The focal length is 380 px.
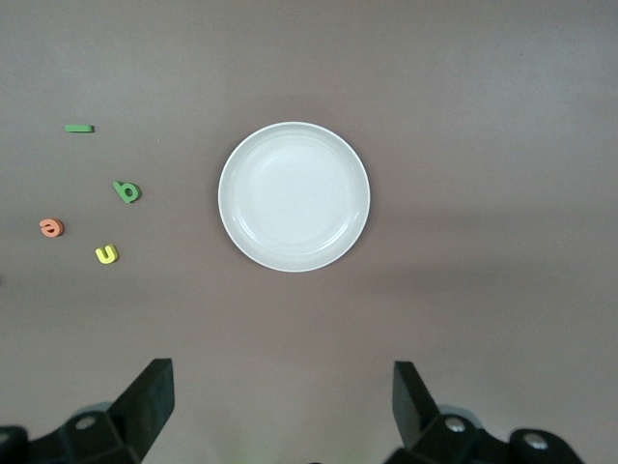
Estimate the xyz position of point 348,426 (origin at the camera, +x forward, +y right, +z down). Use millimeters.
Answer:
(606, 60, 315)

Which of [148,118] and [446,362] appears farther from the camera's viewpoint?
[446,362]

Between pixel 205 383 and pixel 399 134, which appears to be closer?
pixel 399 134

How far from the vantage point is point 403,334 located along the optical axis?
22.23 inches

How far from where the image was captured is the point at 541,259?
0.538 metres

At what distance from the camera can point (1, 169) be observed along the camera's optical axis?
1.619 feet

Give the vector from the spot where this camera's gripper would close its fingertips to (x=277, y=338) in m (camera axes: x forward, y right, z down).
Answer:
(0.401, -0.040, 0.099)

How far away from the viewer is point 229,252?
0.530 meters

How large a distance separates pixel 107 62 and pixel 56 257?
0.913 ft

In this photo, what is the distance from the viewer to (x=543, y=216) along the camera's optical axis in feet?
1.715

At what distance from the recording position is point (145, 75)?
1.536 feet

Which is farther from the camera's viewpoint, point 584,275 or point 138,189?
point 584,275

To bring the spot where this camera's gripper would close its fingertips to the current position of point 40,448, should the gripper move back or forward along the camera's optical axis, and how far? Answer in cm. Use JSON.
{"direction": "back", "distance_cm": 6.2}

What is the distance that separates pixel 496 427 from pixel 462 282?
10.51 inches

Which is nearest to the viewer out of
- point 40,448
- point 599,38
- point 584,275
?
point 40,448

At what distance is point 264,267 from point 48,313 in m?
0.329

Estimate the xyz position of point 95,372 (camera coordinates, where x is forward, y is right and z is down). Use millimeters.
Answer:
(575, -336, 216)

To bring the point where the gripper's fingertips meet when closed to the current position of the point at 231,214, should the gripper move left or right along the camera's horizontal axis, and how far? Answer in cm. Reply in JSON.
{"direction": "left", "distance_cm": 9.6}

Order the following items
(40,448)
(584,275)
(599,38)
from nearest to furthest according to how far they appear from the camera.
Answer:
(40,448) → (599,38) → (584,275)

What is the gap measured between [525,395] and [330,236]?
413mm

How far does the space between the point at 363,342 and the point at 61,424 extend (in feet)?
1.655

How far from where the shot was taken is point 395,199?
20.20 inches

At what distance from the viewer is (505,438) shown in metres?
0.609

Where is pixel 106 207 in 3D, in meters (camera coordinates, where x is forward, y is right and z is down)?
(0.510, -0.281, -0.036)

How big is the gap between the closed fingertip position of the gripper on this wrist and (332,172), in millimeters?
365

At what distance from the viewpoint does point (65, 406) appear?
0.589m

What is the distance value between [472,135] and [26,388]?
761 millimetres
